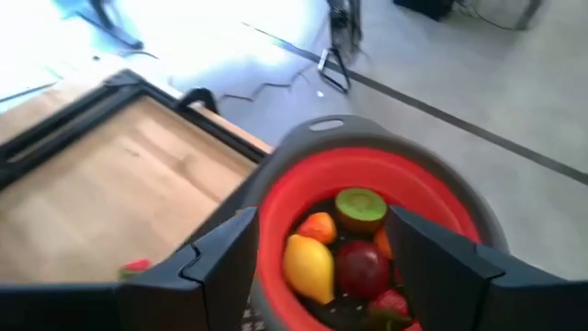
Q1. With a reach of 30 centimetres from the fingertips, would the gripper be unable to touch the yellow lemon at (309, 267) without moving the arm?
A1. No.

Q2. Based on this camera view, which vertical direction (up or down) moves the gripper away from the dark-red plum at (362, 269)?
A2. Up.

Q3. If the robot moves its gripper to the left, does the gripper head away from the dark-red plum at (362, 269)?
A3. Yes.

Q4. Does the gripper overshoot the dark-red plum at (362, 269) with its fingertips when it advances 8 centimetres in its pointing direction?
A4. No.

